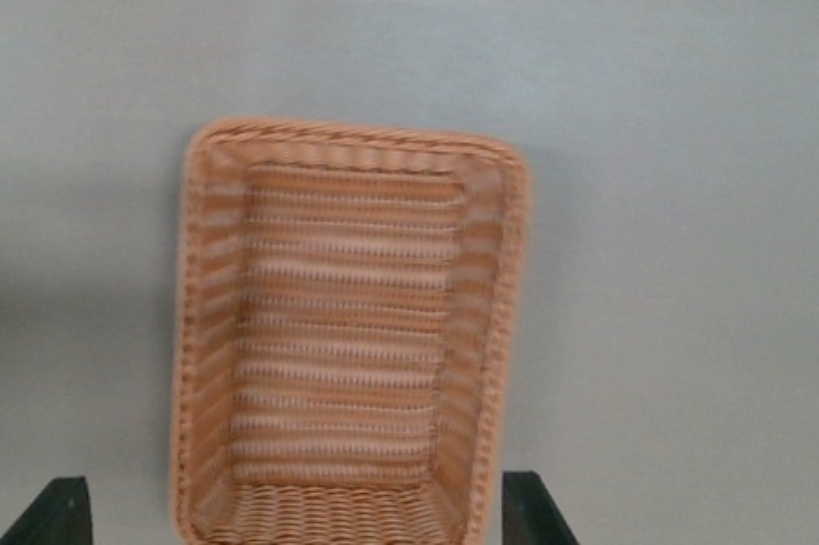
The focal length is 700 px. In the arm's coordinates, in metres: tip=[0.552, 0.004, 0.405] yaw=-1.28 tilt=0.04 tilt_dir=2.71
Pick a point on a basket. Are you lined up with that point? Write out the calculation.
Basket: pixel (352, 255)
Going straight down, the gripper lands at: (339, 234)
Offset right in the picture ≈ 0.011 m
Offset up in the picture ≈ -0.017 m
Picture right, in the arm's axes = (cos(yaw), sin(yaw)) = (cos(-1.28), sin(-1.28)) = (0.287, -0.958)
Picture up, in the arm's axes = (-sin(yaw), cos(yaw)) = (0.958, 0.287)
Move = offset right · picture right + offset up · picture up = 0.011 · (0.287, -0.958) + (-0.017) · (0.958, 0.287) = (-0.013, -0.015) m
Goal = tip + move = (0.552, 0.004) + (-0.013, -0.015) = (0.539, -0.011) m
Length of the move = √((-0.013)² + (-0.015)²) = 0.01985 m
Lined up (within 0.02 m)? 0.01985 < 0.02, so yes
